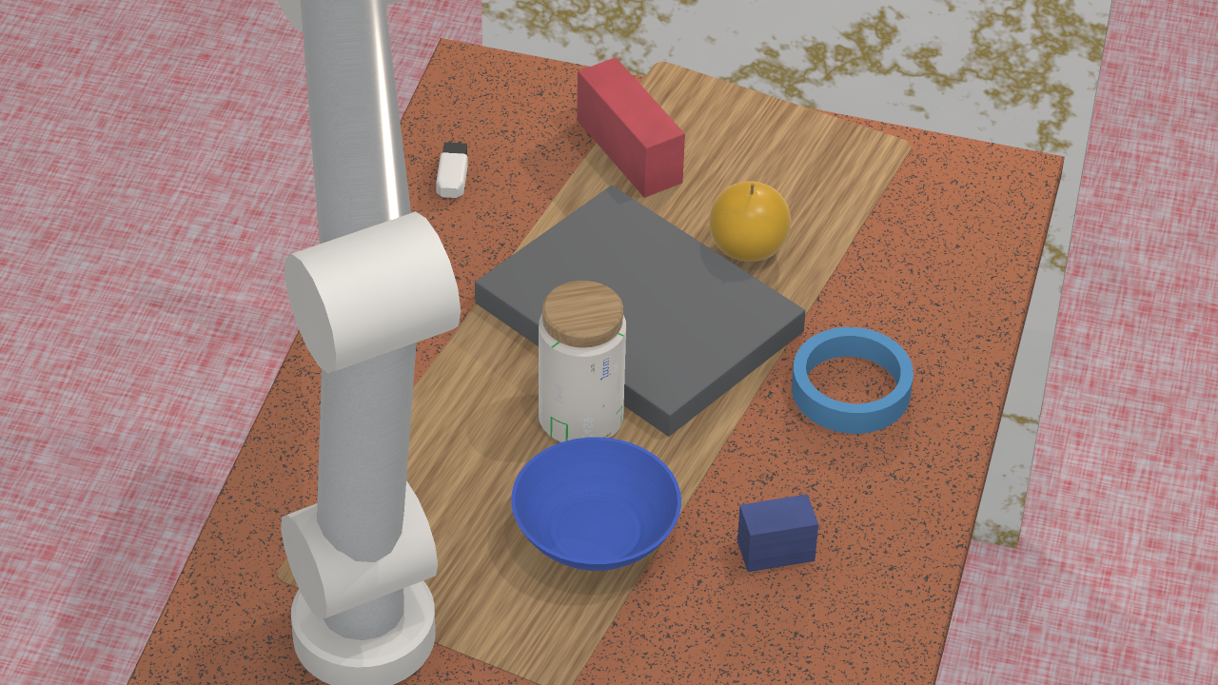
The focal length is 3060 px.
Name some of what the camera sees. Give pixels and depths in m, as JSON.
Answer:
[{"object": "box", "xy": [664, 297], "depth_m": 2.502}, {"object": "block", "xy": [777, 533], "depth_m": 2.307}]

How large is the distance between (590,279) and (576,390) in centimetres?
17.3

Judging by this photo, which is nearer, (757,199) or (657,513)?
(657,513)

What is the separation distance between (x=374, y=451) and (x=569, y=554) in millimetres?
319

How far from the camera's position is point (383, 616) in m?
2.22

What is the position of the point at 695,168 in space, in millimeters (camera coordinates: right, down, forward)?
(75, -150, 2651)

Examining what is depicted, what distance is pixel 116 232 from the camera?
3.60 meters

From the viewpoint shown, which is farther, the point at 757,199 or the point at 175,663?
the point at 757,199

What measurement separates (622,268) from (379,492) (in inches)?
19.20

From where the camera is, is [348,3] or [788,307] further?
[788,307]

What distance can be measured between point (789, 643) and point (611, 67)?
1.998 feet

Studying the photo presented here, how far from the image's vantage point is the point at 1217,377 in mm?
3464

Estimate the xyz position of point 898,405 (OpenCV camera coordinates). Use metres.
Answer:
(0.230, 0.050, 2.434)

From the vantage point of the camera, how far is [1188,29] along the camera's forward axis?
389.9 centimetres

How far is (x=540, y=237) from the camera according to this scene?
2.55 m

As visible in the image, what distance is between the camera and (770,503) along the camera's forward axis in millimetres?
2324

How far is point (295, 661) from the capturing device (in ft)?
7.42

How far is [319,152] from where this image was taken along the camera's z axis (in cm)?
206.8
